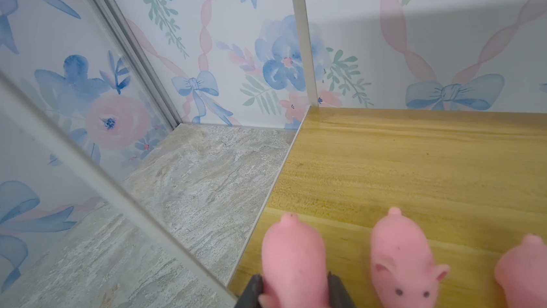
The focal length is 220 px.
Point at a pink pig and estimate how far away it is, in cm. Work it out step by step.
Pixel: (407, 275)
Edge pixels: (375, 289), (429, 248)
Size in pixels = sqrt((429 - 375)^2 + (289 - 248)^2) = 68 px
Real size ≈ 3.3 cm
Depth = focal length * real size / size in pixels = 220 * 3.3 / 68 = 10.7 cm
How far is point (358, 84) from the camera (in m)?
0.43
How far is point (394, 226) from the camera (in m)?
0.12
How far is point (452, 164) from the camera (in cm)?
16.9
